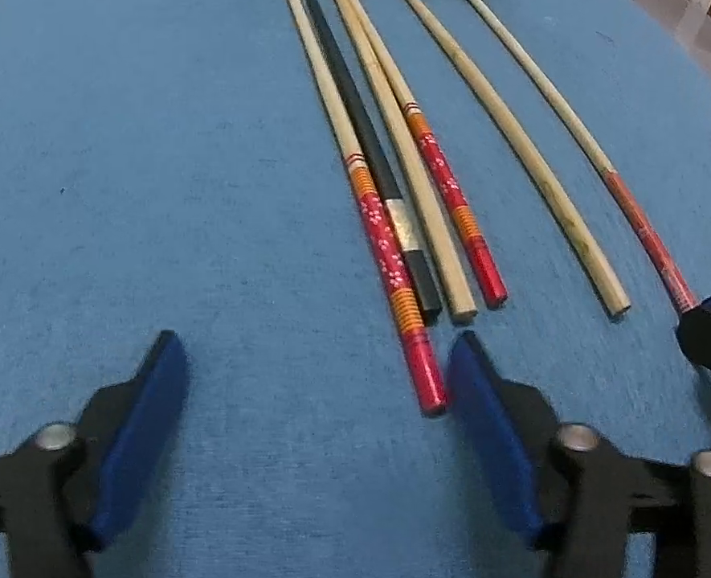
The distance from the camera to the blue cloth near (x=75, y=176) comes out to 14.9 cm.
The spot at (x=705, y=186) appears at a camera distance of 18.7 cm.
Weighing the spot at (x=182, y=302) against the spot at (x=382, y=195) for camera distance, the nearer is the spot at (x=182, y=302).
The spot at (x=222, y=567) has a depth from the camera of 9.6 cm.
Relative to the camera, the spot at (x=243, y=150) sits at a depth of 16.3 cm.
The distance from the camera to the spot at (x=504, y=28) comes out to 22.9 cm.
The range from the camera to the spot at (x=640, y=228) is 16.3 cm.
